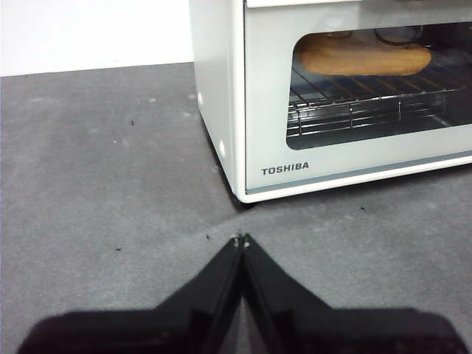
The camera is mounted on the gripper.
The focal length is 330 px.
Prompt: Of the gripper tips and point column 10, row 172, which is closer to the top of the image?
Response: Point column 10, row 172 is nearer the top of the image than the gripper tips.

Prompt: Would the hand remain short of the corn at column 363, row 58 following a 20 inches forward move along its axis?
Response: No

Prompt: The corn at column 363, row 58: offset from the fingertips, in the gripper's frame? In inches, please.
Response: Move 4.8 inches right, 2.5 inches up and 10.0 inches forward.

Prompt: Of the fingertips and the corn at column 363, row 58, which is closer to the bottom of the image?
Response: The fingertips are nearer the bottom of the image than the corn at column 363, row 58.

